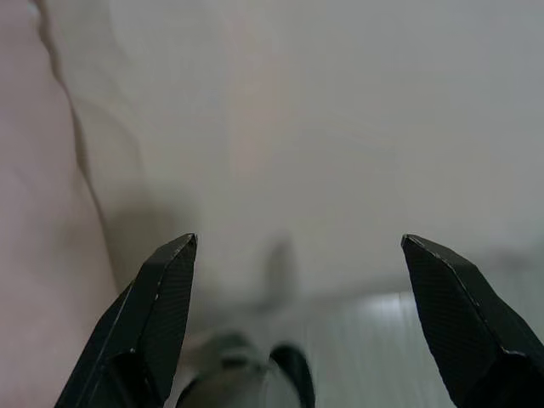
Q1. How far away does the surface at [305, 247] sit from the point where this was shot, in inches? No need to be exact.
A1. About 9 in

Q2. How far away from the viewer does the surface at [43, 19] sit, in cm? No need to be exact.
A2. About 26 cm

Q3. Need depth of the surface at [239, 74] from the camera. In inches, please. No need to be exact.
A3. About 10 in

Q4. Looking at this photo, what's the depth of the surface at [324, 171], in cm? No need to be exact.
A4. About 23 cm

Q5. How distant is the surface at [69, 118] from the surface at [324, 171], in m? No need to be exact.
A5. About 0.19 m

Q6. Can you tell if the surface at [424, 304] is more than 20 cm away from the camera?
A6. No

